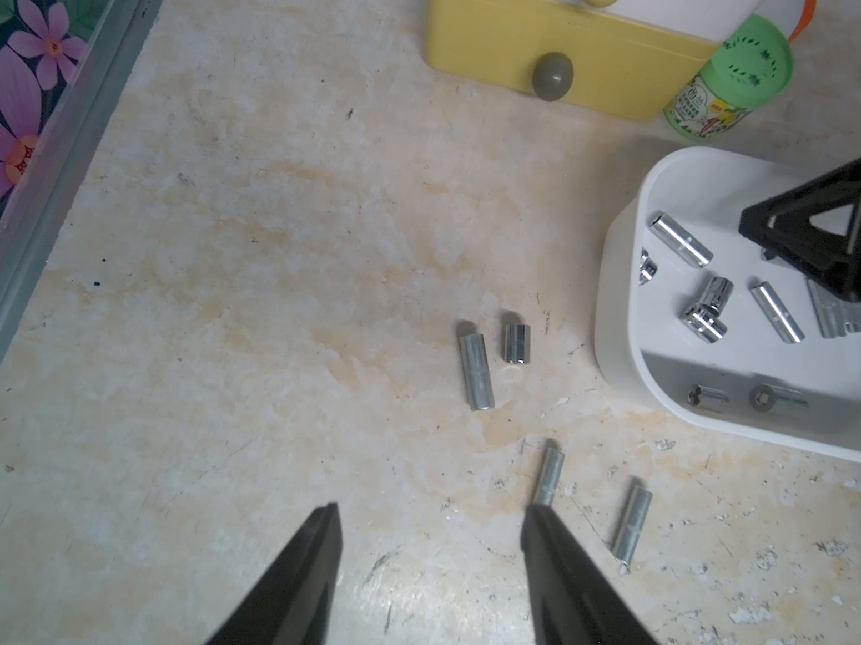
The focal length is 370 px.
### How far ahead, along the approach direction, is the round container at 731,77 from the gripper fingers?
Close to 24.9 cm.

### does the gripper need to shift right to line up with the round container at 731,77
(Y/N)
Y

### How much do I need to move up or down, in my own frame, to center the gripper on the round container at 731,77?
I'd say 10.9 cm up.

